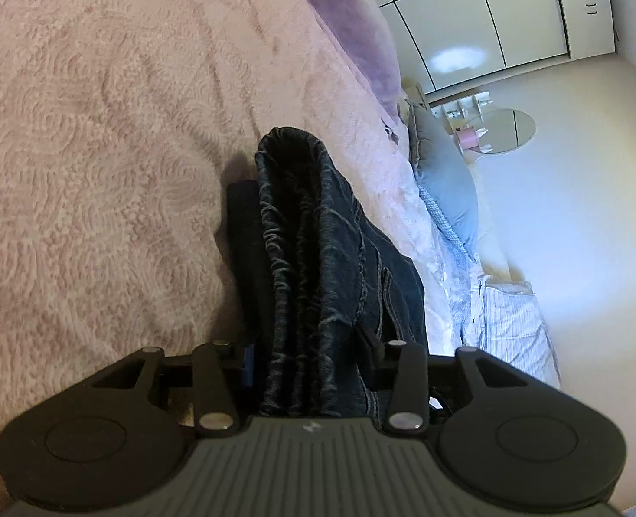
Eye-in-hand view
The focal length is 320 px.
What is the depth value of the bed at pixel 101,147 (centimeters)? Round it. Leave out the unit. 8
Point 137,97 vs point 71,99: is the first one farther from the camera? yes
need distance the bed at pixel 101,147 to point 94,213
Answer in centimeters. Round it. Leave out the unit. 2
If you measured straight from point 157,254 to point 71,99 with a ruler, what would you get (centimeters)? Round it. Leave out the unit. 6
